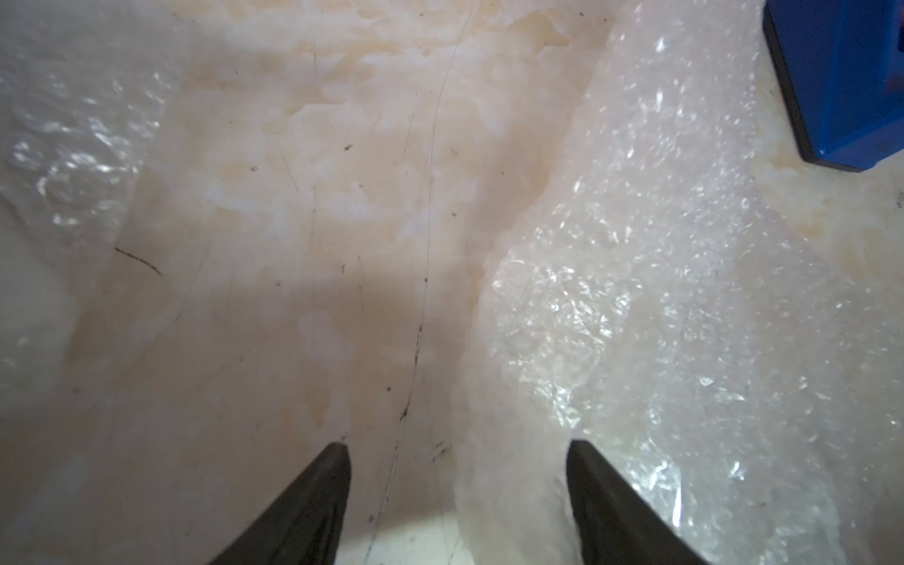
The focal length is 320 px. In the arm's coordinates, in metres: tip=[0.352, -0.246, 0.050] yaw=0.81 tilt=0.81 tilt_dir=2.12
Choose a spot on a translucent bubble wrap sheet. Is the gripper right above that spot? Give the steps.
Translucent bubble wrap sheet: at (89, 55)
Where the gripper would land: (432, 440)
Offset right in the image ≈ -0.147 m
Offset up in the image ≈ 0.142 m
Image right, in the arm's axes = (cos(yaw), sin(yaw)) = (cos(0.81), sin(0.81)) = (0.689, 0.724)
Image up, in the arm's axes = (-sin(yaw), cos(yaw)) = (-0.724, 0.689)
Move = offset right × image right + offset up × image up = -0.147 × (0.689, 0.724) + 0.142 × (-0.724, 0.689) = (-0.204, -0.009) m
Target = tip + move = (0.352, -0.246) + (-0.204, -0.009) = (0.148, -0.255) m
Distance to move = √((-0.204)² + (-0.009)²) = 0.204 m
Lined up (within 0.02 m)? 0.204 ≥ 0.02, so no
